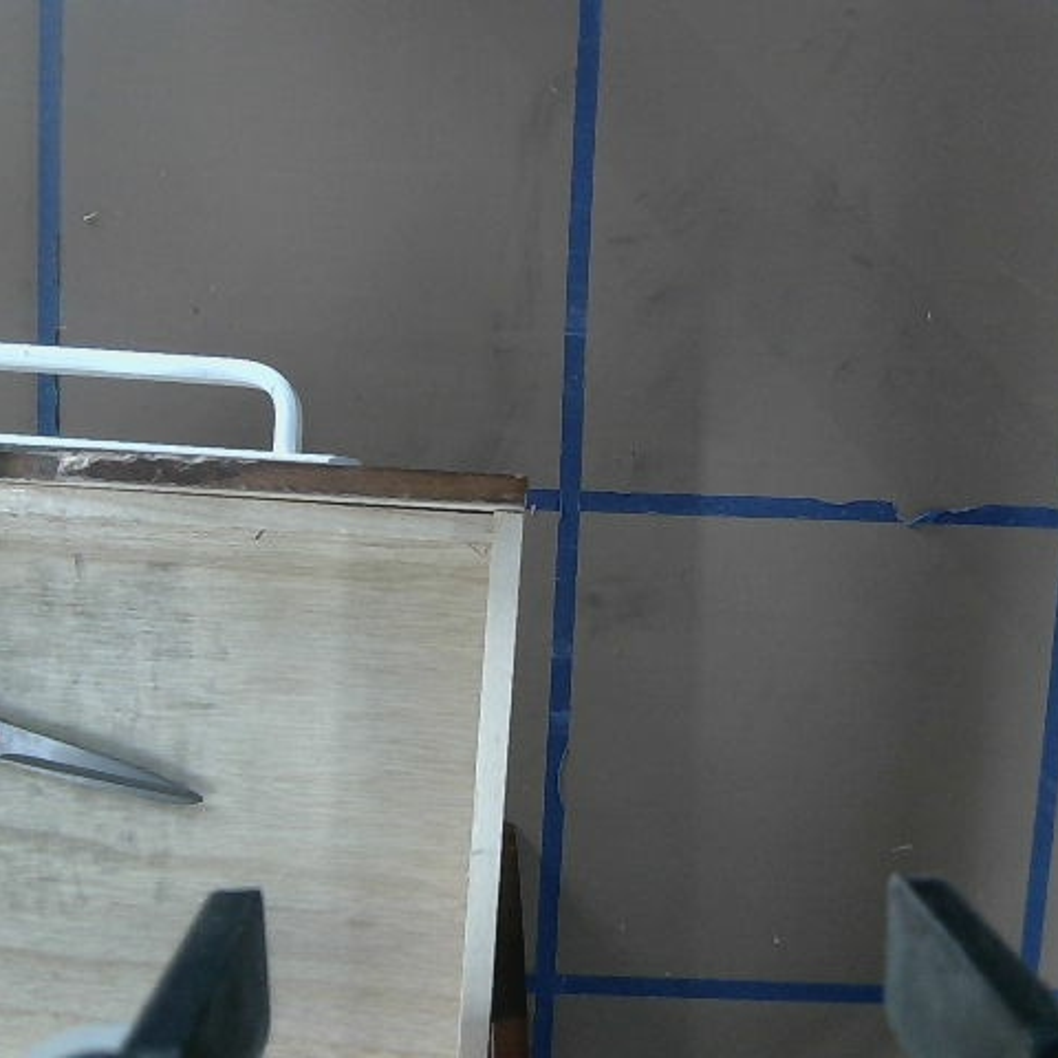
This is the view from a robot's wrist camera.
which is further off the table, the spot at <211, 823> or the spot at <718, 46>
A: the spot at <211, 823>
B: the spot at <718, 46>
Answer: A
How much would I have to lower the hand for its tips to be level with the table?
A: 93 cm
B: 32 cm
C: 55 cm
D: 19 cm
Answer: B
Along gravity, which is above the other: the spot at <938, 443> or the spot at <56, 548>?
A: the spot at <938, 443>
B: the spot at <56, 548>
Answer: B
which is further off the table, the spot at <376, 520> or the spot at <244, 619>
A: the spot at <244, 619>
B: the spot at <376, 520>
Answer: B
